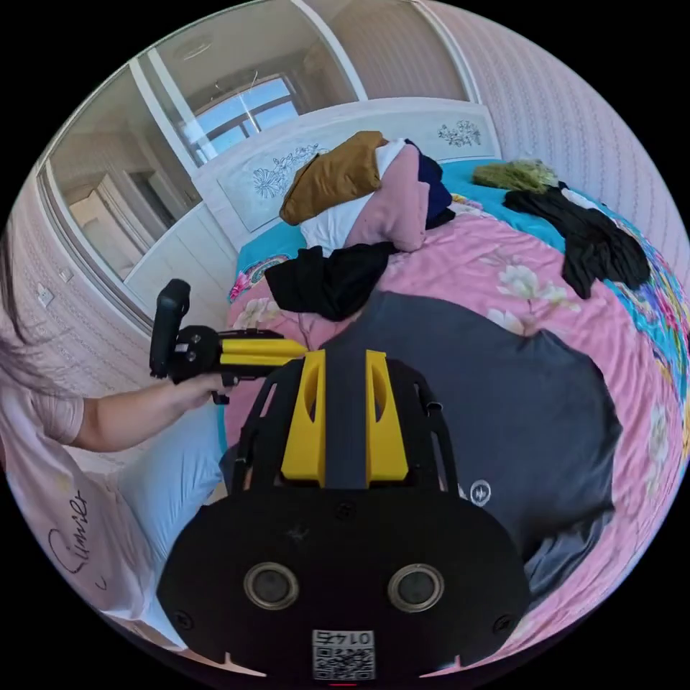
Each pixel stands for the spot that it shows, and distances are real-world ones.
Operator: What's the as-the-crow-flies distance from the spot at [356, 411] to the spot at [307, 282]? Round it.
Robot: 25 cm
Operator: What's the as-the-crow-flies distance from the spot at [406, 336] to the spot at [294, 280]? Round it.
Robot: 26 cm
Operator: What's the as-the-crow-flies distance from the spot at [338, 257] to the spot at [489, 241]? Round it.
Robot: 34 cm
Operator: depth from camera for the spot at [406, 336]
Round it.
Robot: 29 cm
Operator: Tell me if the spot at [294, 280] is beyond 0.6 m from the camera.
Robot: no
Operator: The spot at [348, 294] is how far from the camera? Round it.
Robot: 33 cm
